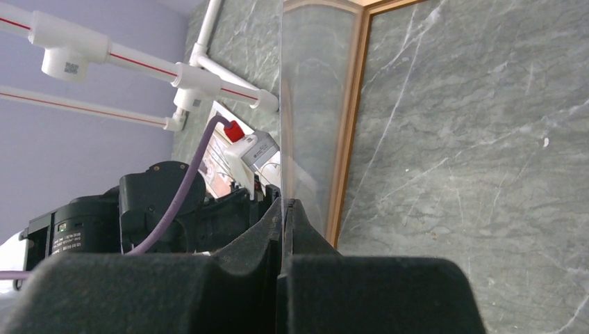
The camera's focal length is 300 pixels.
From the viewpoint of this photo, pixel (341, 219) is 0.409 metres away.
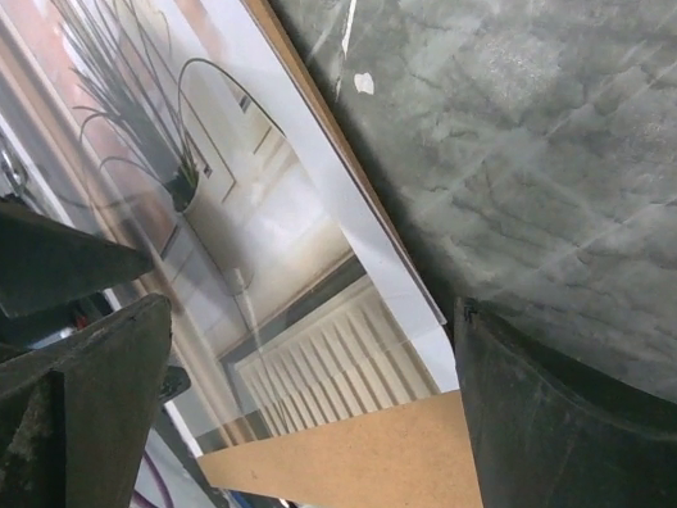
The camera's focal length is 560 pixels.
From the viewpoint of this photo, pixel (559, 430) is 0.079 metres away.
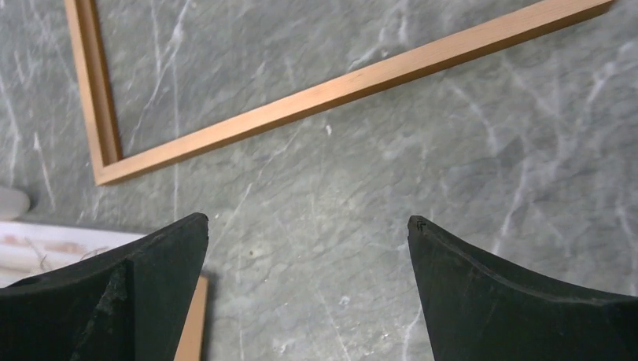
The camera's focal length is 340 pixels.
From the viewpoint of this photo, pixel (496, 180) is 0.232 metres away.
